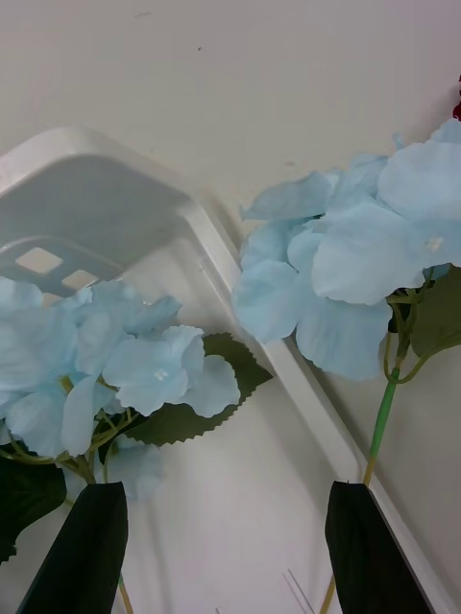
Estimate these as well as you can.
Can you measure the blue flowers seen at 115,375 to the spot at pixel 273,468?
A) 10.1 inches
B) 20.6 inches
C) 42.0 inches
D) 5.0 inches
D)

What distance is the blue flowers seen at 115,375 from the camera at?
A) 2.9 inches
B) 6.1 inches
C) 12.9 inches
B)

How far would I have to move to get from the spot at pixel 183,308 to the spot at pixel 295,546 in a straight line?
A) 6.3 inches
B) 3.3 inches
A)

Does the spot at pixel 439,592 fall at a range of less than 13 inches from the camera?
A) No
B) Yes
B)

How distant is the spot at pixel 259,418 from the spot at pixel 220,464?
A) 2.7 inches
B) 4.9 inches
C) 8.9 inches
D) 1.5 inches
D)

